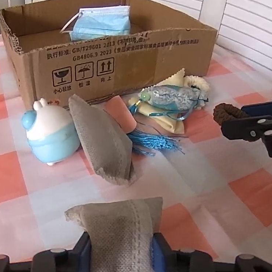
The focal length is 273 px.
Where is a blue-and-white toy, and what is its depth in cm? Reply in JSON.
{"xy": [50, 137], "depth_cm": 20.9}
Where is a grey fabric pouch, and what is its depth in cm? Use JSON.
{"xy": [116, 221], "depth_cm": 15.1}
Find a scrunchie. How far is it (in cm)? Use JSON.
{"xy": [227, 111], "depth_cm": 24.0}
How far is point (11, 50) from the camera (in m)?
0.249
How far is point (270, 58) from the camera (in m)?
0.459
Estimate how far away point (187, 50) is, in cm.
30.8
